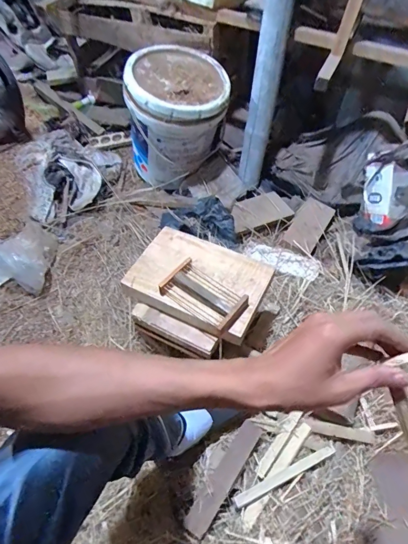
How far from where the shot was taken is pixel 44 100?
1276mm

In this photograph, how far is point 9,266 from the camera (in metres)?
0.929

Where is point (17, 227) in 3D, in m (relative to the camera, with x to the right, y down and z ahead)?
(-0.527, -0.124, 1.036)

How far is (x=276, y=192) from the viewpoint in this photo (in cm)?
122.6

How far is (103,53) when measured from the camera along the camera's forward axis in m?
1.431

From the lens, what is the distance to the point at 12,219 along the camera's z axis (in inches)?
41.74

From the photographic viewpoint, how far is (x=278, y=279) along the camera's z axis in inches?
40.09

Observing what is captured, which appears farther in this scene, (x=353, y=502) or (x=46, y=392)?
(x=353, y=502)

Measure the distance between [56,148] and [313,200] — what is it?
33.31 inches

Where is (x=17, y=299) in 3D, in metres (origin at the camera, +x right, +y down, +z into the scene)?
(-0.476, 0.070, 0.937)

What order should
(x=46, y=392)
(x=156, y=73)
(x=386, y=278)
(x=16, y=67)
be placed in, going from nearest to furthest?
(x=46, y=392), (x=386, y=278), (x=156, y=73), (x=16, y=67)

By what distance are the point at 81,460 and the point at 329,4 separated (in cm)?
149.6

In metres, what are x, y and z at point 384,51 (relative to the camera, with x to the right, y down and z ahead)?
(0.468, -0.570, 0.949)

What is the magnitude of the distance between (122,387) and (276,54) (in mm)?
1026

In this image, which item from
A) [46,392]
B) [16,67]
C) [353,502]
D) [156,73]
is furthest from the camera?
[16,67]

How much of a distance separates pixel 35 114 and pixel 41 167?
0.341 meters

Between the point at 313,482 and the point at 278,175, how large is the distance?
91.6 centimetres

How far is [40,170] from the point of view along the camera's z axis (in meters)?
1.123

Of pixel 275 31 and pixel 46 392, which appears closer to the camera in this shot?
pixel 46 392

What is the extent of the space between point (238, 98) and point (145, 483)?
4.216 ft

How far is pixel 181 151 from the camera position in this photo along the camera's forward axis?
1.103 meters

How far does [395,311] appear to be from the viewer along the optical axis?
0.915 m

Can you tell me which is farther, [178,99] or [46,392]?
[178,99]
